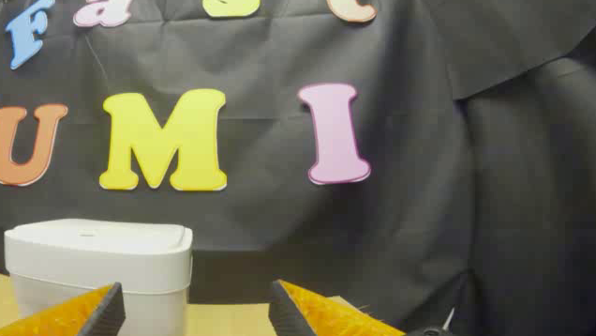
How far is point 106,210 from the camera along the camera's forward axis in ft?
2.233

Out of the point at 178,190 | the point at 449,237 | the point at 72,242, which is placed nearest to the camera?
the point at 72,242

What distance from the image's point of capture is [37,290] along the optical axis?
0.189 meters

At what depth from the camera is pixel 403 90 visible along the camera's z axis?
0.827m

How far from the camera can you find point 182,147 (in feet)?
2.426

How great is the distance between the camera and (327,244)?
2.556ft

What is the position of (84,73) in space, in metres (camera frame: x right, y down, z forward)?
(-0.645, -0.343, 0.717)

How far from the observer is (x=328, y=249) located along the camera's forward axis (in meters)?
0.780

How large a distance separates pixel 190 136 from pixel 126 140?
185mm

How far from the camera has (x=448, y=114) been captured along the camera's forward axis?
0.836 m

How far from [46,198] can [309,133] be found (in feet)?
2.574

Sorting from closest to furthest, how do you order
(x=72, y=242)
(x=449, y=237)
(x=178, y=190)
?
(x=72, y=242) < (x=178, y=190) < (x=449, y=237)

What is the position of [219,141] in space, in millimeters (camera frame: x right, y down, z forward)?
(-203, -79, 760)

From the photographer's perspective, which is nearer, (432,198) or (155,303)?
(155,303)

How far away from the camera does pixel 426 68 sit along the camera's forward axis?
2.774ft

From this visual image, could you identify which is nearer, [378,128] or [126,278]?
[126,278]

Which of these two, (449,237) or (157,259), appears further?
(449,237)

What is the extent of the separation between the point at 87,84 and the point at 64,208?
444 mm

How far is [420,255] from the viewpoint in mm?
799

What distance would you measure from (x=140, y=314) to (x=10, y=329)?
0.195 meters

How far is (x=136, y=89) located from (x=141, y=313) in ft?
2.402

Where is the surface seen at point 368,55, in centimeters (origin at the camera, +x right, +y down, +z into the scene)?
(23.2, -36.2, 82.1)

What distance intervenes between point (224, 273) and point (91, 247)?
55.8 centimetres
